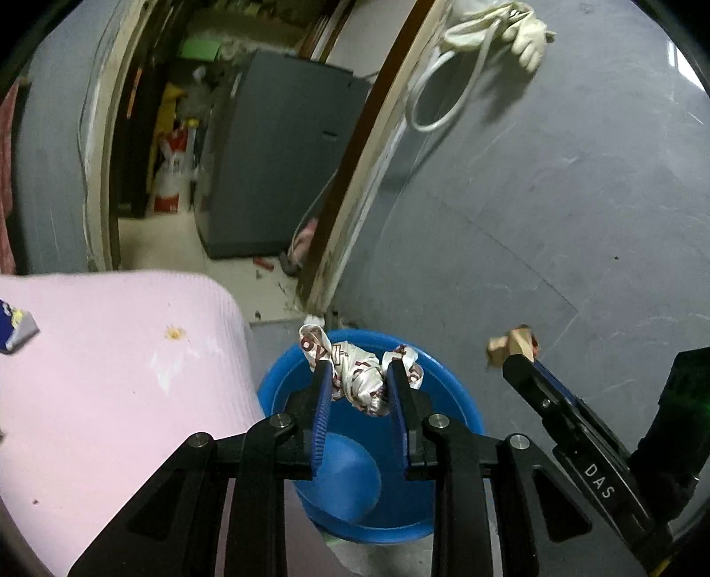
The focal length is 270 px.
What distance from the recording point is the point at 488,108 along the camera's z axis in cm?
51.8

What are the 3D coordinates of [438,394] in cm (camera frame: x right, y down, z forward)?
(11.6, 13.4, 35.8)

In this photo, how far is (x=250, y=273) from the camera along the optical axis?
1.06 metres

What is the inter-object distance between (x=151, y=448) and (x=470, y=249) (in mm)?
689

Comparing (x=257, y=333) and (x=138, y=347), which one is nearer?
(x=138, y=347)

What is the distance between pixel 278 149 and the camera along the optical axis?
85.7 cm

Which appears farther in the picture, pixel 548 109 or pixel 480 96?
pixel 480 96

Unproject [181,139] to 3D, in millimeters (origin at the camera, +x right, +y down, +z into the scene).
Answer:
(-888, -810, 991)

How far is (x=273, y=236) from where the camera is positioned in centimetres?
111.5

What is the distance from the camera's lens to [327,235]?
0.86 meters

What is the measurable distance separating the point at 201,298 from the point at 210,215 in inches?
34.64

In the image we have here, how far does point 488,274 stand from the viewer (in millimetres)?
593

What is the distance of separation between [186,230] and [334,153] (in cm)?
80.2

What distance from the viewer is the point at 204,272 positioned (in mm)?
961

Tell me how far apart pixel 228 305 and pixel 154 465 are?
150 millimetres

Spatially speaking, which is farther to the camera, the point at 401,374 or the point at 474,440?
the point at 401,374

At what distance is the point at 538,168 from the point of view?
455 millimetres
